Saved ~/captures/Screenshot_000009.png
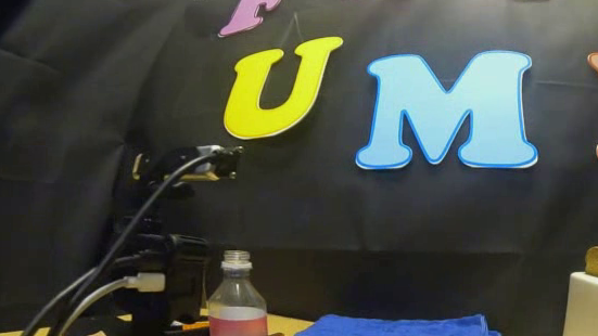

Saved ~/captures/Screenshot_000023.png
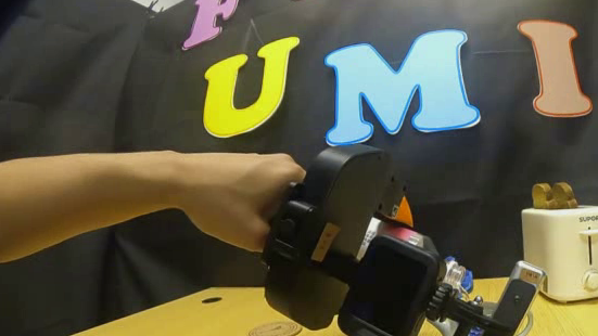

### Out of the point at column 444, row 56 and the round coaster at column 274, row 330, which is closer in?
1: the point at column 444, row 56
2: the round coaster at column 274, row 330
2

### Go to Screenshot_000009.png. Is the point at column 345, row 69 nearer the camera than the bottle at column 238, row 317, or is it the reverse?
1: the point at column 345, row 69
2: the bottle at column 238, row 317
2

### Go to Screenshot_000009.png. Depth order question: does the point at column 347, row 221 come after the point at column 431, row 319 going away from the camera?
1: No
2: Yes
2

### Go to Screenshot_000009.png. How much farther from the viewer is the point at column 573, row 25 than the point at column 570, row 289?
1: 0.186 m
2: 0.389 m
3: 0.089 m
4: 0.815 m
1

